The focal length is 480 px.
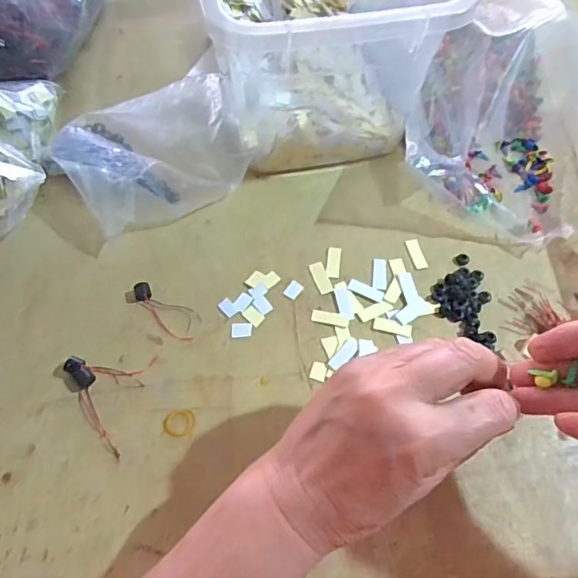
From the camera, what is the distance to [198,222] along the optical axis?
402 millimetres

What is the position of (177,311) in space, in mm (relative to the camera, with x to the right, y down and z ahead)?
(-83, 17, 358)

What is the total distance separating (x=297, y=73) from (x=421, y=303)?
259mm

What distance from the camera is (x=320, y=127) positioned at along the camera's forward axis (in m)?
0.42

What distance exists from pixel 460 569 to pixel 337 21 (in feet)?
1.14

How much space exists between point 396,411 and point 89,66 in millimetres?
479

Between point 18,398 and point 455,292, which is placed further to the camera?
point 455,292

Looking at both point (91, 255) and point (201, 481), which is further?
point (91, 255)

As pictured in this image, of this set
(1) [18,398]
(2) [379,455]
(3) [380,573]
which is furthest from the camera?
(1) [18,398]

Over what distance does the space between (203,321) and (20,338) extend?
0.13m

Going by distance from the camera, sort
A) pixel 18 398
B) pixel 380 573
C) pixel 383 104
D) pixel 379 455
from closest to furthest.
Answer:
pixel 379 455 < pixel 380 573 < pixel 18 398 < pixel 383 104

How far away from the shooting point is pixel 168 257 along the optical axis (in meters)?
0.38

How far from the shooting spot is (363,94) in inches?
18.36

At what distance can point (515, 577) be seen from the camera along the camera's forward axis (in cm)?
28.5

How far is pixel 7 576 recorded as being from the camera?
0.27m

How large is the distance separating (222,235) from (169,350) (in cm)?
10.5

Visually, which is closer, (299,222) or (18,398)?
(18,398)

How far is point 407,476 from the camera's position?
0.674 feet

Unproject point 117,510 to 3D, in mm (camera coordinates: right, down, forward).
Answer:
(-104, 135, 292)

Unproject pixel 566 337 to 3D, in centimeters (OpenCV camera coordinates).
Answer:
(13.9, 2.5, 24.1)

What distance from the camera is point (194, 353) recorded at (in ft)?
1.13

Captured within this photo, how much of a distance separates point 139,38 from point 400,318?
0.42 meters

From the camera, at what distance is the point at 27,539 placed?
285mm
